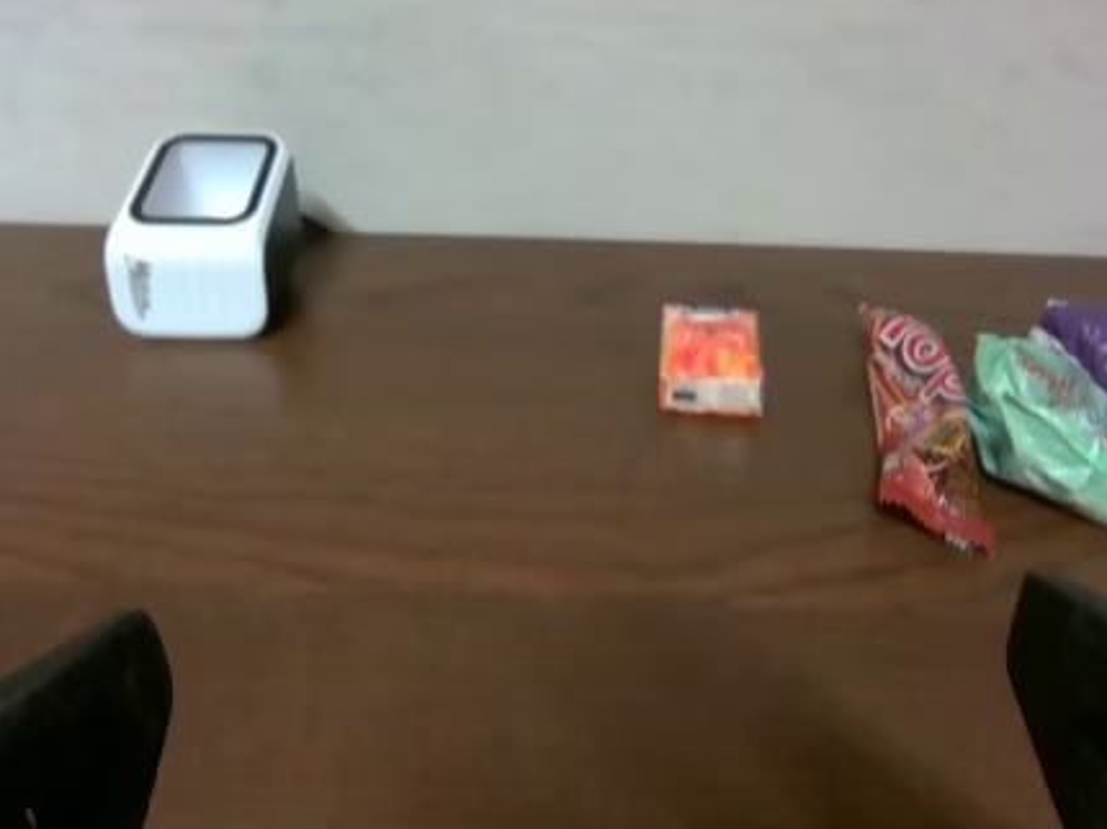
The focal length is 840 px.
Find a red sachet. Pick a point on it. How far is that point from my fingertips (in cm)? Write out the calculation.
Where the fingertips would meet: at (564, 668), depth ~ 9.5 cm
Red sachet: at (925, 441), depth ~ 37.4 cm
Ahead = object depth - fingertip depth = 37.4 - 9.5 = 27.9 cm
Right of the fingertips ~ 16.2 cm
Down from the fingertips ~ 0.1 cm
Straight-line distance = sqrt(ahead**2 + right**2 + down**2) = sqrt(27.9**2 + 16.2**2 + 0.1**2) = 32.3 cm
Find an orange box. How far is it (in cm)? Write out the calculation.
Location: (709, 335)
Edges: (663, 358), (760, 363)
Size in the image = sqrt((760 - 663)**2 + (363 - 358)**2) = 97 px
Physical size ~ 5.0 cm
Depth = focal length * physical size / size in the image = 840 * 5.0 / 97 = 43.3 cm
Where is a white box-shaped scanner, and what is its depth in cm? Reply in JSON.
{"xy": [204, 225], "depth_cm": 45.5}
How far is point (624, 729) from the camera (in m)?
0.271
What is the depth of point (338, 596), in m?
0.317
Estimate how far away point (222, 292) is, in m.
0.459
